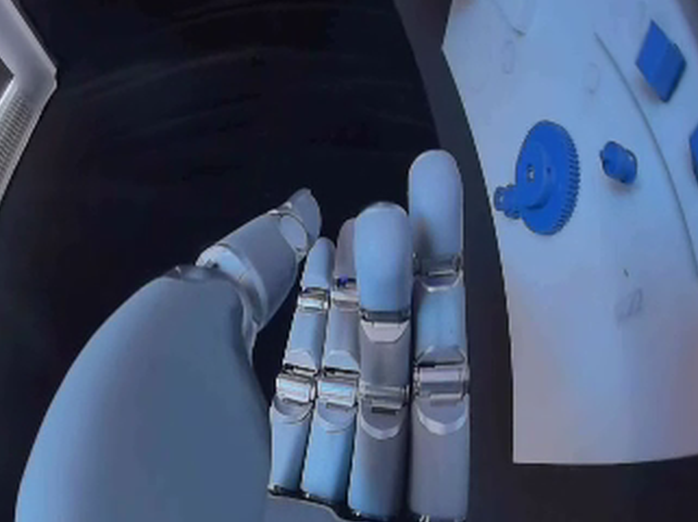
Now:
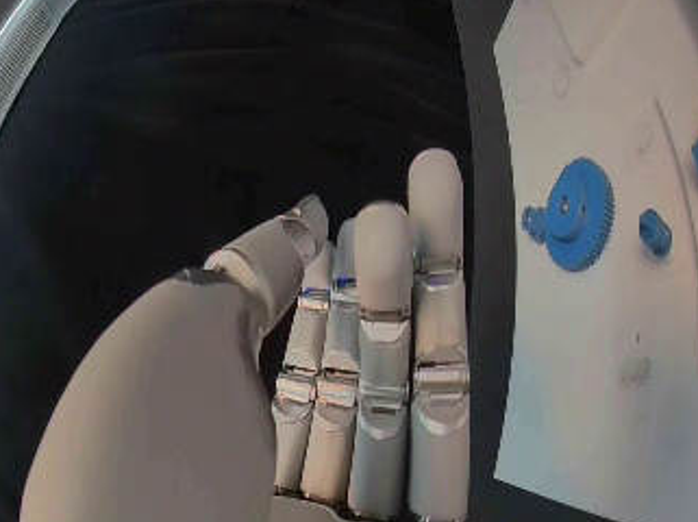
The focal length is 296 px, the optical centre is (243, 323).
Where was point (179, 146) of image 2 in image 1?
[164, 213]
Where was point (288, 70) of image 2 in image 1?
[258, 120]
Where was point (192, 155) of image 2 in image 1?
[177, 219]
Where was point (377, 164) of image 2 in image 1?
[354, 189]
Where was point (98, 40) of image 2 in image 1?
[78, 123]
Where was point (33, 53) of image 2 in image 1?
[18, 144]
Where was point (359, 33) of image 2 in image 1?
[320, 69]
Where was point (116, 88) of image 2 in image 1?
[99, 167]
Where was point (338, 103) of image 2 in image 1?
[309, 140]
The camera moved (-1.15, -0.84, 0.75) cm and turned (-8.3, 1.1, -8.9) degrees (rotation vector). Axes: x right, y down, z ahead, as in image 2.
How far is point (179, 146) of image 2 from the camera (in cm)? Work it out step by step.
Same point in image 1: (164, 213)
Lens distortion: too large to triangulate
Estimated depth ≈ 64.4 cm
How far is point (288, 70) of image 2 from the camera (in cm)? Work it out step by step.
Same point in image 1: (258, 120)
Lens distortion: too large to triangulate
Estimated depth ≈ 61.4 cm
